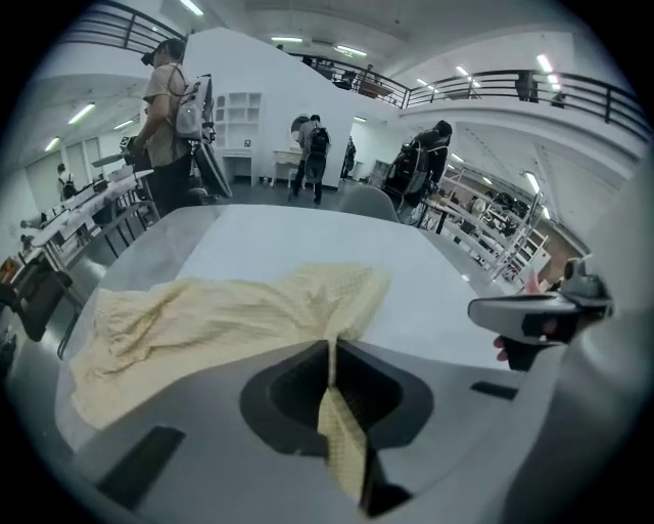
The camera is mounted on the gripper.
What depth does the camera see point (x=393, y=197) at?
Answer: around 126.6cm
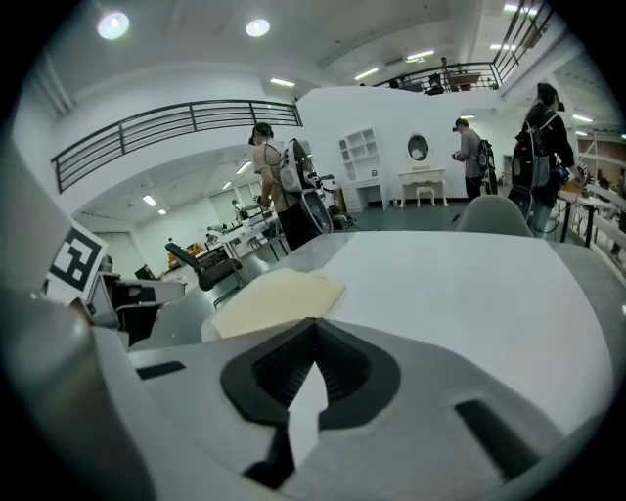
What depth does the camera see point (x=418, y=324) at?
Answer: around 20.6cm
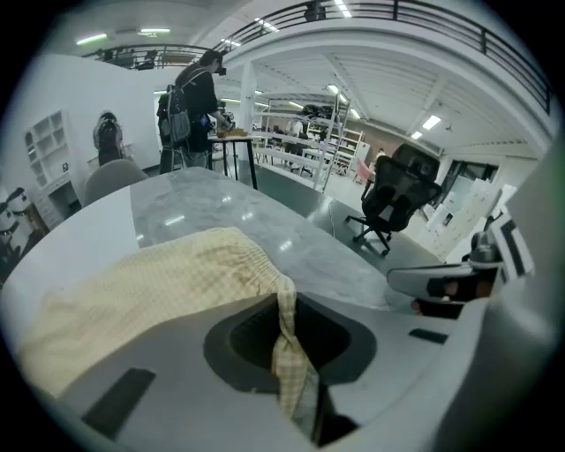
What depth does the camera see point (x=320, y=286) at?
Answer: around 15.3cm
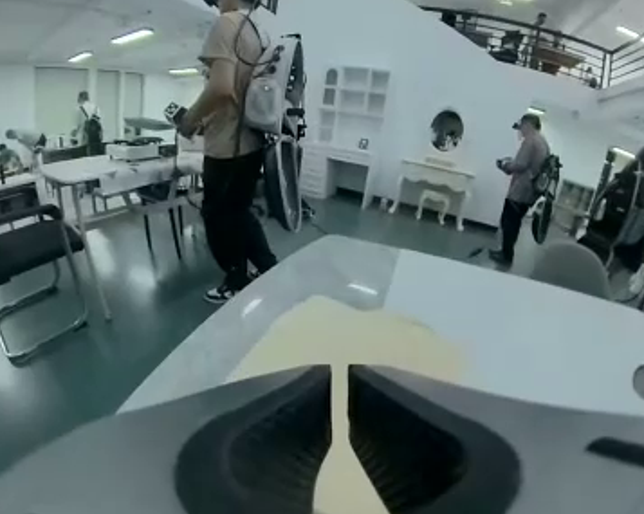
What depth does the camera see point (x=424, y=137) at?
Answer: around 340.4cm
